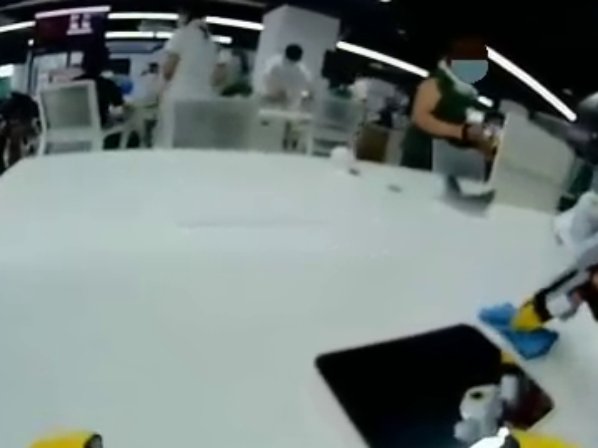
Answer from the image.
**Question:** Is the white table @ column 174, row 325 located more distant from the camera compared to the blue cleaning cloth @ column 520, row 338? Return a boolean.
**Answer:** False

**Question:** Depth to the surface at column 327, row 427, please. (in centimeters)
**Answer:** 23.1 cm.

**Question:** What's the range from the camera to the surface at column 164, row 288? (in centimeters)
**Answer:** 36.5 cm.

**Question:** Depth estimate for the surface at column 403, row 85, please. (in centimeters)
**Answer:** 509.2 cm.

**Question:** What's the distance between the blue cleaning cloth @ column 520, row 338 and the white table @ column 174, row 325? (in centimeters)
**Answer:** 40.6 cm.

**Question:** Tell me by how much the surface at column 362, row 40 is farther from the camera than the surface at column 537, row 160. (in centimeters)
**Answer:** 380.8 cm.

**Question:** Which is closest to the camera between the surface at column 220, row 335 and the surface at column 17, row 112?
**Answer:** The surface at column 220, row 335.

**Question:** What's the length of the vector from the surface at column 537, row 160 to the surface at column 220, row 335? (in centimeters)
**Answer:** 152.4 cm.

